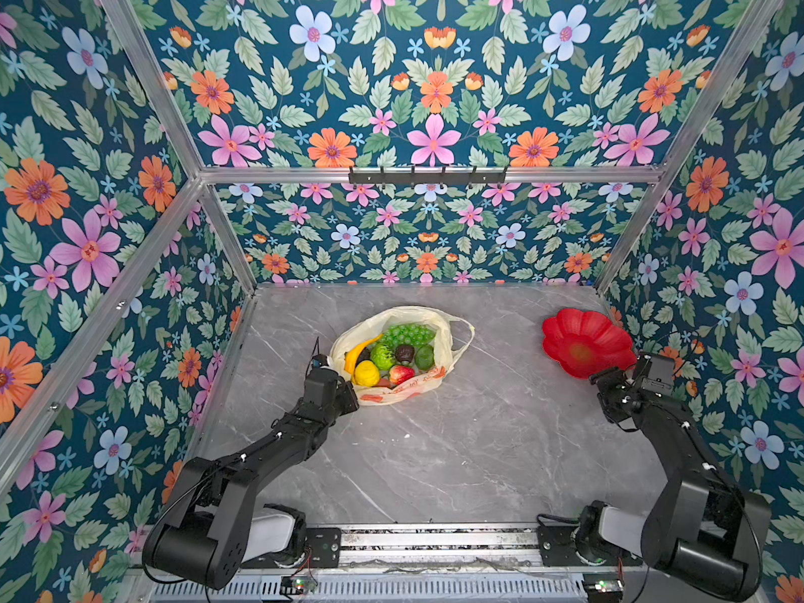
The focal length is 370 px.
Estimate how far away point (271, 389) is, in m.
0.99
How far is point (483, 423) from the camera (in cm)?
93.5
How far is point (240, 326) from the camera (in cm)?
118.6
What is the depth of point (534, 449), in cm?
89.0
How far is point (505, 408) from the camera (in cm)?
95.7
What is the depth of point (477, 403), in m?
0.97
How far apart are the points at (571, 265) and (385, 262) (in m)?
0.61
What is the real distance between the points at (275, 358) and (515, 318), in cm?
73.1
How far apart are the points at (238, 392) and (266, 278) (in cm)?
42.9
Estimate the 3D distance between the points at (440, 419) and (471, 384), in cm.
13.3
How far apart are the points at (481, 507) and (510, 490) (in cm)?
7.8
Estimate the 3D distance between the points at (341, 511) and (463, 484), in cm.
27.8
